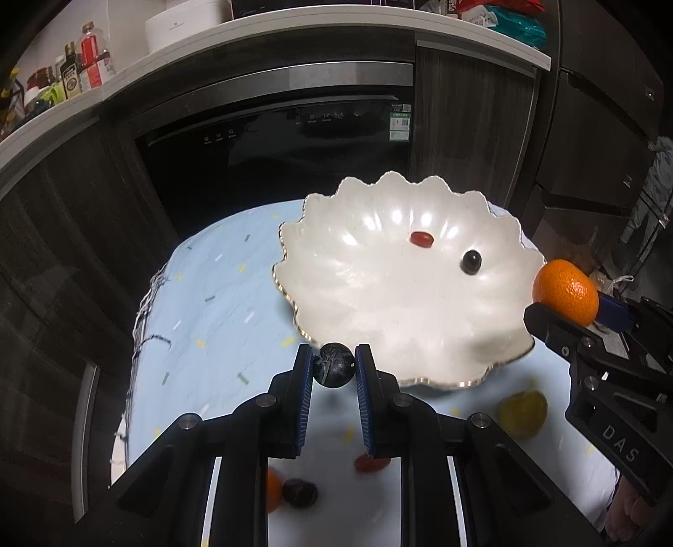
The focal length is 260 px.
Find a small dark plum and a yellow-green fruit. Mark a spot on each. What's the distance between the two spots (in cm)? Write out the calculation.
Small dark plum: pixel (335, 370), depth ≈ 11.4 cm
Yellow-green fruit: pixel (522, 414), depth ≈ 14.7 cm
Difference in the image plane ≈ 16.3 cm
Depth difference = 14.7 - 11.4 = 3.3 cm
Straight-line distance = √(difference in the image plane² + depth difference²) = √(16.3² + 3.3²) = 16.6 cm
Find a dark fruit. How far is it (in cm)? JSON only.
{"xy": [299, 493], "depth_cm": 14.5}
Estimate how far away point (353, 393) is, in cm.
21.7
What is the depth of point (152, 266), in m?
0.525
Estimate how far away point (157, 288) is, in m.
0.301
